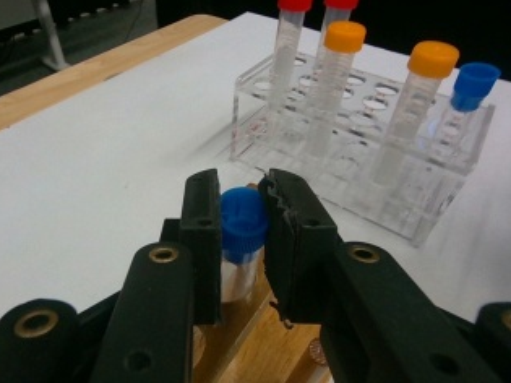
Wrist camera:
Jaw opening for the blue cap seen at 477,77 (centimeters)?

1.5 centimeters

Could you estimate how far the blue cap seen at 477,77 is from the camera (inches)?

6.5 inches

